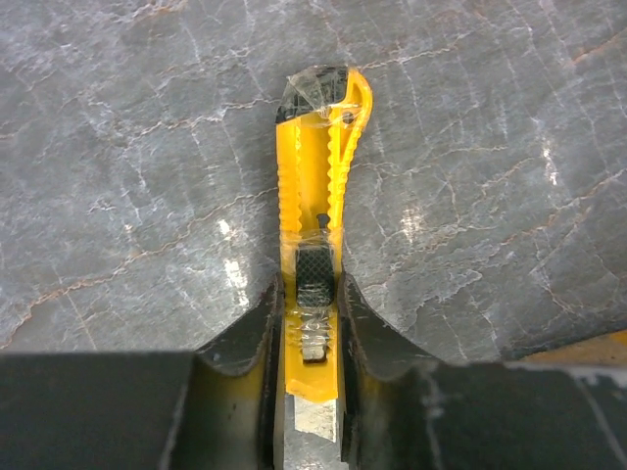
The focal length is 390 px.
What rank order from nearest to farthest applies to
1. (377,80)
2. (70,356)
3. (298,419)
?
(70,356), (377,80), (298,419)

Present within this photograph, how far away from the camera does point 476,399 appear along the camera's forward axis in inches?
1.24

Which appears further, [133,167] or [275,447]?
[133,167]

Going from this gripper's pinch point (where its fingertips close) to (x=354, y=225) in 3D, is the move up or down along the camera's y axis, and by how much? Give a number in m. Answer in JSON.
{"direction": "up", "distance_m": 0.023}

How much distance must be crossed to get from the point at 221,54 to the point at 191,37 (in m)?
0.01

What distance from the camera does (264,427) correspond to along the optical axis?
6.7cm

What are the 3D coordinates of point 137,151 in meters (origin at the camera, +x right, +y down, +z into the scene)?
(-0.067, -0.031, 0.140)

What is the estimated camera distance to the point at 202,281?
5.97 inches

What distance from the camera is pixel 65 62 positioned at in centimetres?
13.2

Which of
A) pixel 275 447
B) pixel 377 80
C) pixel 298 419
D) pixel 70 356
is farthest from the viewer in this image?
pixel 298 419

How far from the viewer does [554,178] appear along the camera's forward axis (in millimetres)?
149

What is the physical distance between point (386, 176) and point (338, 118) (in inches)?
1.20

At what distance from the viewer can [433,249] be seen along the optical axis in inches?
6.03

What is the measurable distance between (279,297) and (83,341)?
0.306ft

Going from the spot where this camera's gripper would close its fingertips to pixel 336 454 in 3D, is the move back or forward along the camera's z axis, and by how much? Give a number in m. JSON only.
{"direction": "forward", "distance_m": 0.024}

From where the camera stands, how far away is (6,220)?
143 mm

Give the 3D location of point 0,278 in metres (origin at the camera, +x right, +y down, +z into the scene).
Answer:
(-0.124, 0.017, 0.148)

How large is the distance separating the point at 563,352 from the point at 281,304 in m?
0.12

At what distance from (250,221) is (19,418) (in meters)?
0.12

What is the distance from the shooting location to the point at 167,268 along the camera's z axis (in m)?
0.15

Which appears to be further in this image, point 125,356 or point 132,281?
point 132,281

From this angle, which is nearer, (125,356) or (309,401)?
(125,356)

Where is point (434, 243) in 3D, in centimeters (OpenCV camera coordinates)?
(4.6, 0.3, 15.3)

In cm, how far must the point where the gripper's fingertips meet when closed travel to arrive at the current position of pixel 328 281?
1.0

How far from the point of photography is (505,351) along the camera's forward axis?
16.5cm

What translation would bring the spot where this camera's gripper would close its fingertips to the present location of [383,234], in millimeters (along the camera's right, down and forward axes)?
(27, -20, 2)

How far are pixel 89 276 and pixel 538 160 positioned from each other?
0.591 feet
